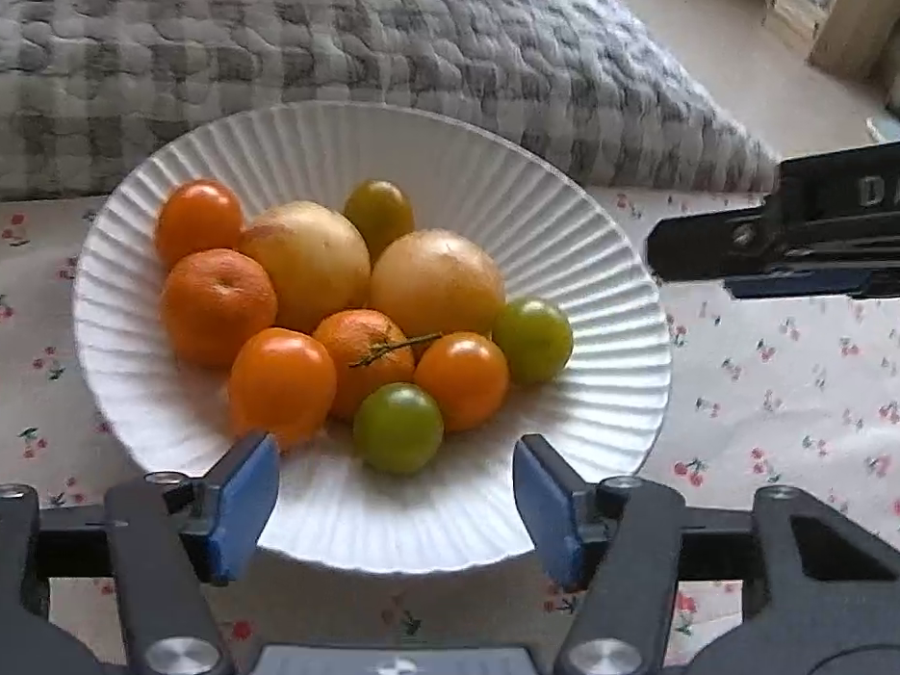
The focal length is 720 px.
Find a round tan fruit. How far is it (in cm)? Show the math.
Position in the image: (312, 252)
Edge pixels: (280, 206), (335, 311)
Span in pixels = sqrt((335 - 280)**2 + (311 - 206)**2) = 119 px
Real span ~ 4.2 cm
Distance = focal length * real span / span in pixels = 720 * 4.2 / 119 = 25.4 cm
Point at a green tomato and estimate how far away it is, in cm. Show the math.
Position in the image: (398, 426)
Edge pixels: (398, 383), (398, 474)
Span in pixels = 474 - 383 = 91 px
Real span ~ 2.8 cm
Distance = focal length * real span / span in pixels = 720 * 2.8 / 91 = 22.2 cm
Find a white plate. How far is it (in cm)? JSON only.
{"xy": [558, 247], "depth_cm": 29.2}
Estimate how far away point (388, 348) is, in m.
0.230
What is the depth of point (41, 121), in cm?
27.8
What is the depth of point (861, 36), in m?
1.612
